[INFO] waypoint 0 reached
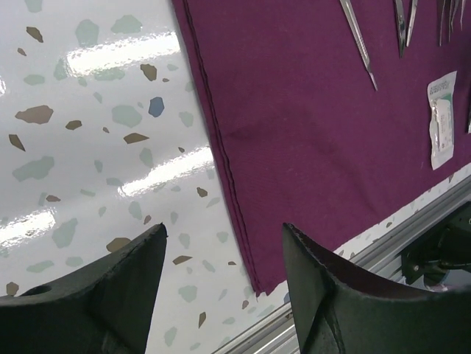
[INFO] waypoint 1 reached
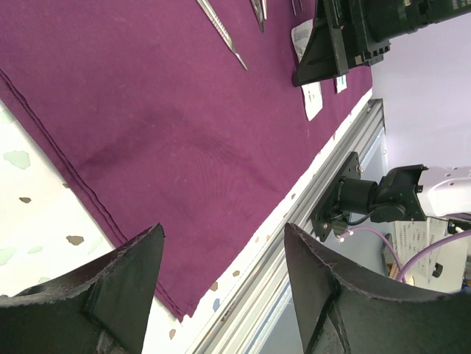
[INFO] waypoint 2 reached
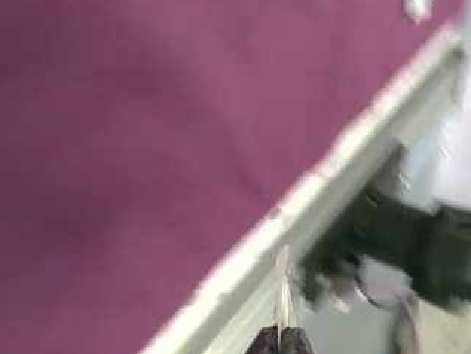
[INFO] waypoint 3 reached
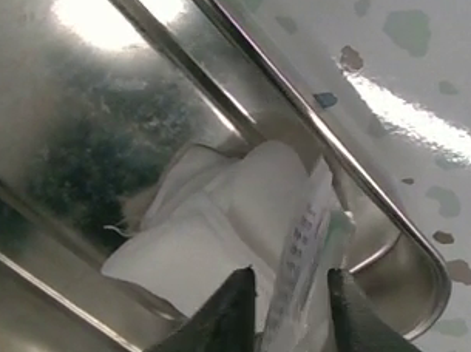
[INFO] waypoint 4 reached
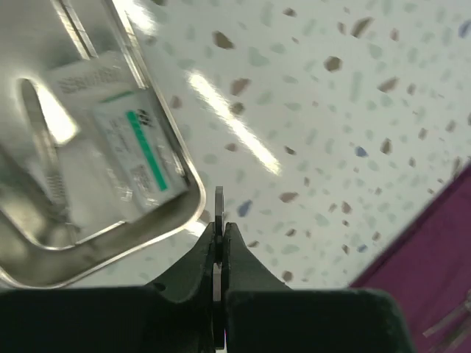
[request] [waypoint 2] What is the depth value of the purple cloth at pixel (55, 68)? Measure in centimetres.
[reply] Approximately 21.8 cm.
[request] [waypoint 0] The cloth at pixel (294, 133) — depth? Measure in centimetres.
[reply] I'd say 29.0 cm.
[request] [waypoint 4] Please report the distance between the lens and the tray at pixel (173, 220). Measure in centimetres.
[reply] Looks like 24.3 cm.
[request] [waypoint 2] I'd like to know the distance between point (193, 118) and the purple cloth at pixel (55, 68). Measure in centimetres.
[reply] About 8.6 cm apart.
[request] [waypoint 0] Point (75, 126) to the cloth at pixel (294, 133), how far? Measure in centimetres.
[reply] ~19.4 cm
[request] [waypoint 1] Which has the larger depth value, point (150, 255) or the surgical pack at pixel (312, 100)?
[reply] The surgical pack at pixel (312, 100) lies farther out.
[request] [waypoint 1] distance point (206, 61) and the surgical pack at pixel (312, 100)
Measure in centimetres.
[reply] Straight line: 21.6 cm.
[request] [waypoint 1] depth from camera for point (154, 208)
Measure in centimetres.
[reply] 25.1 cm or so.
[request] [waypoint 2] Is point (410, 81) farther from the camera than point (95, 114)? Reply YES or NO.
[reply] YES.
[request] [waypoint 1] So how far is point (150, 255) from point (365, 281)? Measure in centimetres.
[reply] approx 8.6 cm
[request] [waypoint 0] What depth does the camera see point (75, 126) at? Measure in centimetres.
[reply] Estimated at 20.3 cm.
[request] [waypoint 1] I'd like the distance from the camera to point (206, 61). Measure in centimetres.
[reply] Point (206, 61) sits about 27.7 cm away.
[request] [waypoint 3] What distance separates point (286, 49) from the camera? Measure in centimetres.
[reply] 21.1 cm from the camera.
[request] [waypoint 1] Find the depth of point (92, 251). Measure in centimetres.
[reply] It's roughly 22.0 cm from the lens.
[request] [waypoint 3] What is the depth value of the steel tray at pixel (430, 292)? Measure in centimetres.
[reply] Estimated at 21.6 cm.
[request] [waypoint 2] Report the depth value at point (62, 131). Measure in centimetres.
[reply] About 22.9 cm from the camera.
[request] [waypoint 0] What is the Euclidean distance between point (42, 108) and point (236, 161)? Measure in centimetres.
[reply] Somewhere around 15.2 cm.
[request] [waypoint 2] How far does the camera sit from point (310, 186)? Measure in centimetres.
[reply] Its depth is about 44.1 cm.
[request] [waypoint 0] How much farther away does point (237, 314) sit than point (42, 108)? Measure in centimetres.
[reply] It's 12.6 cm farther away.
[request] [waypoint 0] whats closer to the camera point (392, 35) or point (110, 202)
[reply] Pretty sure it's point (110, 202).
